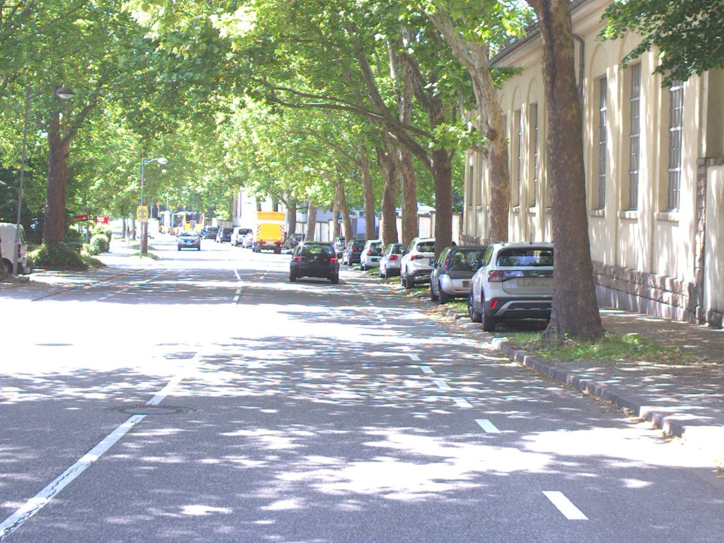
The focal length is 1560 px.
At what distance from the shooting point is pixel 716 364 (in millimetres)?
18454

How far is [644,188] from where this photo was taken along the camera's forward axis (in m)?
35.3

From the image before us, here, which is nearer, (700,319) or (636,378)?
(636,378)

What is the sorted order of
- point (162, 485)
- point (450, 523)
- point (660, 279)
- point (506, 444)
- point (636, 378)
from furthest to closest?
point (660, 279), point (636, 378), point (506, 444), point (162, 485), point (450, 523)

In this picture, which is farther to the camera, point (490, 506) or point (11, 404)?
point (11, 404)

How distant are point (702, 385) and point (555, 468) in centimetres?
577

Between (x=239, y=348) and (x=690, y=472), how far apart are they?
11.6 m

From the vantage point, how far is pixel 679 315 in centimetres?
3020

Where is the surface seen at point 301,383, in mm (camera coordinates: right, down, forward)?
(-650, 1192, 16778)

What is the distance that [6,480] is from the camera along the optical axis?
32.0ft

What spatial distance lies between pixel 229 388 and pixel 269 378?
1366mm

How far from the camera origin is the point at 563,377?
18.0 m

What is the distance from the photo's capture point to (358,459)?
1093 centimetres

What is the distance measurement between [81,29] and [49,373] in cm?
2544

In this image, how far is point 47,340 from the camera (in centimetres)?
2270

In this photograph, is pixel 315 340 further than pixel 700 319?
No

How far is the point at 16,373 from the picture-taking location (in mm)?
17197

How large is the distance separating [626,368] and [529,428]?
17.4 feet

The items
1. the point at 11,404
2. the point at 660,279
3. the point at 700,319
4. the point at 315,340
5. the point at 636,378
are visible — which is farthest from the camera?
the point at 660,279

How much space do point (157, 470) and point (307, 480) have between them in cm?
107

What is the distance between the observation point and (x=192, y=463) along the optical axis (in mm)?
10556

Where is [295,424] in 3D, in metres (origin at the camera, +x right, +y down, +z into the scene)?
(-0.55, 1.26, 12.94)

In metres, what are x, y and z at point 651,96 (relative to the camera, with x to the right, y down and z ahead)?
(6.37, -3.84, 34.41)
